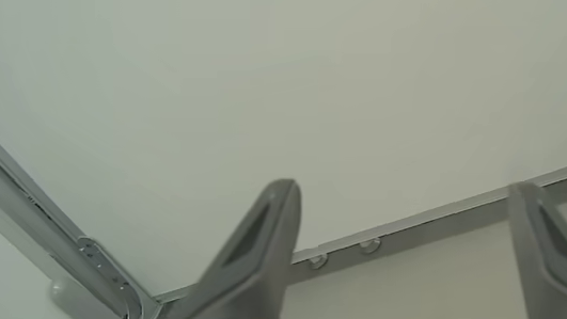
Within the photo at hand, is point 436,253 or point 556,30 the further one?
point 436,253

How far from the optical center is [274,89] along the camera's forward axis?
0.704m

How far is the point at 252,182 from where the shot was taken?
0.796m

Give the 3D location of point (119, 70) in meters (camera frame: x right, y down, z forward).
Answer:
(-0.211, -0.116, 0.735)

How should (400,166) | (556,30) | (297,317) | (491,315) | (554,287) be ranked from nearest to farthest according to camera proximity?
(554,287) < (556,30) < (491,315) < (400,166) < (297,317)

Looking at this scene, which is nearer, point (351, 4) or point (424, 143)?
point (351, 4)

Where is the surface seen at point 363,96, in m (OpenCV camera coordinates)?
(0.107, -0.083, 0.685)

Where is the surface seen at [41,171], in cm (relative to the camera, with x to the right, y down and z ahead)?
(-35.5, 1.8, 85.7)

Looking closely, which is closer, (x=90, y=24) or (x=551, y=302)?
(x=551, y=302)

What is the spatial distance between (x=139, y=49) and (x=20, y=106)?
20.8 cm

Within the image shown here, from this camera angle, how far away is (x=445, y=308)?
2.314 feet

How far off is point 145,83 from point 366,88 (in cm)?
29.4

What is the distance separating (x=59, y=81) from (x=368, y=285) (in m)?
0.533

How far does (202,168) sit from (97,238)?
246mm

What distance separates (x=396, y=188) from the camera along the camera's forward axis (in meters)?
0.756

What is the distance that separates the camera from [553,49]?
594 mm

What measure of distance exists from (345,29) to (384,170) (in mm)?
216

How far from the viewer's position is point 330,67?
2.205 ft

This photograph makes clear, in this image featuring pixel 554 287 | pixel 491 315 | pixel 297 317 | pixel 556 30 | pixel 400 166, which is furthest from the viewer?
pixel 297 317

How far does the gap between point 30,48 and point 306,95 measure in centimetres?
36.1

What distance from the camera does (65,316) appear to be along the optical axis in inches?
31.50

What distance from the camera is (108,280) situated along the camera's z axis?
0.942m

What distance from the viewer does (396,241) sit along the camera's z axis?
87.4cm
